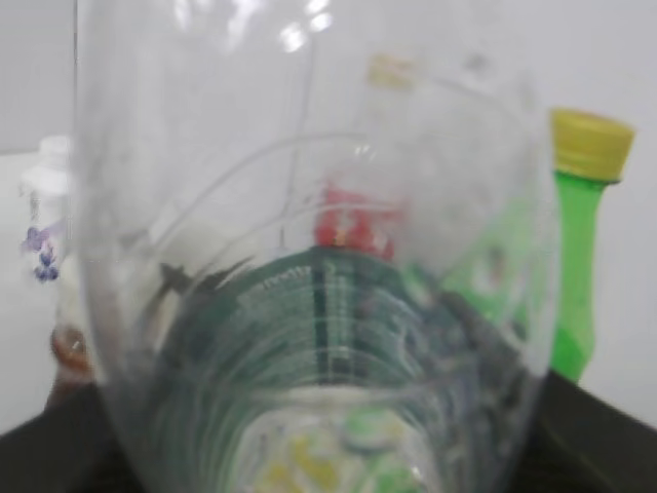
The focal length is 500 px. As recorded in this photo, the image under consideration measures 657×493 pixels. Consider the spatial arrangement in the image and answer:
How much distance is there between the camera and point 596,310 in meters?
0.339

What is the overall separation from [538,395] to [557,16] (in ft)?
1.018

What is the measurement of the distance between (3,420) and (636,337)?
0.369 m

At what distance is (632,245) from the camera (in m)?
0.317

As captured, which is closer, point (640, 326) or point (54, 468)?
point (54, 468)

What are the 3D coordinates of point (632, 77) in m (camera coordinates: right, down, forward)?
(0.182, -0.091, 0.306)

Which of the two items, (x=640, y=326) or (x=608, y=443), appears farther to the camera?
(x=640, y=326)

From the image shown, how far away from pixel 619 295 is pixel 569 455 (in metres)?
0.309

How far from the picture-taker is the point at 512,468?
78 mm

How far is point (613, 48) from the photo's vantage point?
12.27 inches

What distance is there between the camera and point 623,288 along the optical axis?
32.4cm

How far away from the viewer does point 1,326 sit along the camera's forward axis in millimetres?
309

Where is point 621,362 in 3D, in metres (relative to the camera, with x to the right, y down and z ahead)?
(0.191, 0.088, 0.334)

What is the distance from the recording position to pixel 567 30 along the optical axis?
12.65 inches

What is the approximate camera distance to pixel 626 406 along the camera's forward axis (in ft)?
1.107

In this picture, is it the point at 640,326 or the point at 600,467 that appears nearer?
the point at 600,467

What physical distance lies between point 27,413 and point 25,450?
0.790ft

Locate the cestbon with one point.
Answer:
(309, 289)
